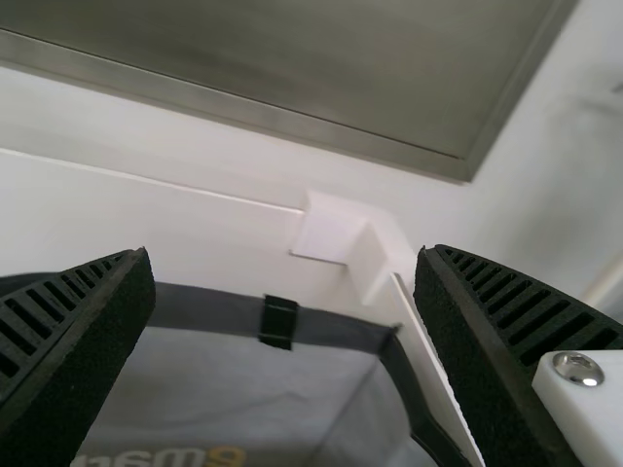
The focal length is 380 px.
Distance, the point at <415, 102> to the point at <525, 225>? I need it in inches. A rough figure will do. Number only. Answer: 13
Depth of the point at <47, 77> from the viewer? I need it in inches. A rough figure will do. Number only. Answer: 17
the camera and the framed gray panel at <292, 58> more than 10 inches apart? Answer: Yes
